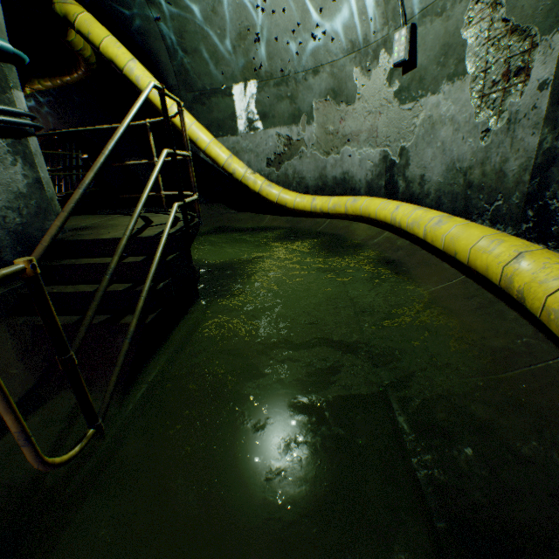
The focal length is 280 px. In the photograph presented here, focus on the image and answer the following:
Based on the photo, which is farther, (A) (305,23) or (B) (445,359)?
(A) (305,23)

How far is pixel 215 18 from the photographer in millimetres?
5375

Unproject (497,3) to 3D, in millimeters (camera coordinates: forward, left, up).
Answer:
(2633, -2053, 2596)

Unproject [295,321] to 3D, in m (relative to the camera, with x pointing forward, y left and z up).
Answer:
(2.94, -0.17, -0.45)

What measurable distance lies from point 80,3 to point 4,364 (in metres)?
7.23

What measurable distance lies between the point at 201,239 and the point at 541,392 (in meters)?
6.01

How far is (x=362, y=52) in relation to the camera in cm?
467

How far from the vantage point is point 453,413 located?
1610mm

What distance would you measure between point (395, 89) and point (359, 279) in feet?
10.4

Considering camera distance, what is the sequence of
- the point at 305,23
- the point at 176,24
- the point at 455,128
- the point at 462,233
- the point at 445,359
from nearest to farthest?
1. the point at 445,359
2. the point at 462,233
3. the point at 455,128
4. the point at 305,23
5. the point at 176,24

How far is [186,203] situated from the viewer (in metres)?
2.88

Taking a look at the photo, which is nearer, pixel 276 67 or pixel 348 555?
pixel 348 555

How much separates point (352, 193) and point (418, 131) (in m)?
1.82

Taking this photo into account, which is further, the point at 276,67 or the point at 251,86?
the point at 251,86

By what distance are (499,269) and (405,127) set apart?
3.15 metres

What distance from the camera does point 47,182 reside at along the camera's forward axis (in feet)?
9.44

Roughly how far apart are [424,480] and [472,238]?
215cm

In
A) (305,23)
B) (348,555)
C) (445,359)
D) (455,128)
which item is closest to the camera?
(348,555)

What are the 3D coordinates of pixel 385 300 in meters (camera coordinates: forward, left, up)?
(2.94, -1.12, -0.23)

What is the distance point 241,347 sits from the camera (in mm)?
2588

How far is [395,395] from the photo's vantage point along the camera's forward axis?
1.79 m

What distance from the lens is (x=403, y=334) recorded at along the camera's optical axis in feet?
7.73

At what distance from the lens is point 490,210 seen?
2.95 meters
